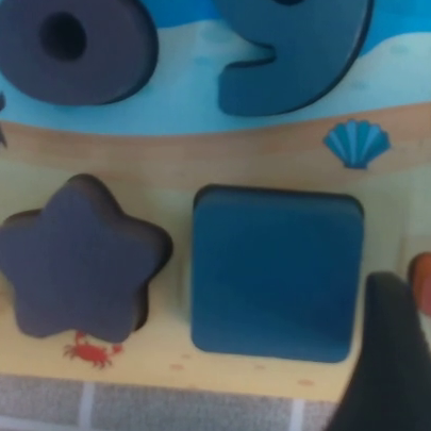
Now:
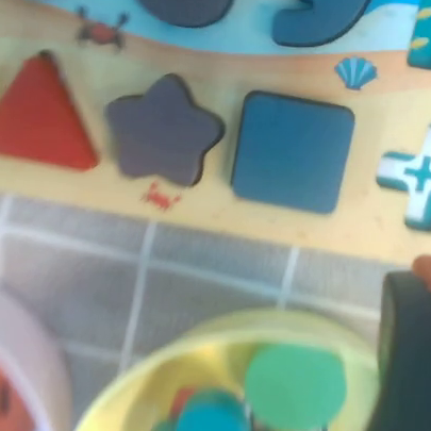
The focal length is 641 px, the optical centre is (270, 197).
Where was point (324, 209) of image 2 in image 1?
[332, 352]
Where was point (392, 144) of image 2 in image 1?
[425, 244]
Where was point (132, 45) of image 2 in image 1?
[16, 139]
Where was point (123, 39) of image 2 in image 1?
[2, 133]
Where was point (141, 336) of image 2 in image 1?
out of view
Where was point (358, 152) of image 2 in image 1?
[374, 259]
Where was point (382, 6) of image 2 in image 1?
[386, 41]
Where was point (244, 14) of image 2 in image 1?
[175, 76]
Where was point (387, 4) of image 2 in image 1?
[394, 37]
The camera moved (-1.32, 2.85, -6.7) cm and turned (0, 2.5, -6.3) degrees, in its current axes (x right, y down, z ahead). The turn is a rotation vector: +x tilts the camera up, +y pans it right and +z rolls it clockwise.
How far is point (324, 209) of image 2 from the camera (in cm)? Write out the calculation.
Same point in image 1: (332, 352)
Lens distortion: small
Without the rotation = (332, 352) rotated by (0, -2.5, 6.3) degrees = (287, 356)
Shift in y = 356 - 209 = 147 px
Pixels from centre = 356 - 197 = 159 px
Depth = (focal length * move down - pixels from centre * move ahead) / shift = (641 * 2.85 - 159 * (-6.7)) / 147 = (1826.85 - (-1065.3)) / 147 = 2892.15 / 147 = 19.7 cm
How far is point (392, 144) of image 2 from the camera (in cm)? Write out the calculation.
Same point in image 1: (425, 244)
Lens distortion: small
Without the rotation = (425, 244) rotated by (0, -2.5, 6.3) degrees = (390, 259)
Shift in y = 259 - 144 = 115 px
Pixels from centre = 259 - 197 = 62 px
Depth = (focal length * move down - pixels from centre * move ahead) / shift = (641 * 2.85 - 62 * (-6.7)) / 115 = (1826.85 - (-415.4)) / 115 = 2242.25 / 115 = 19.5 cm
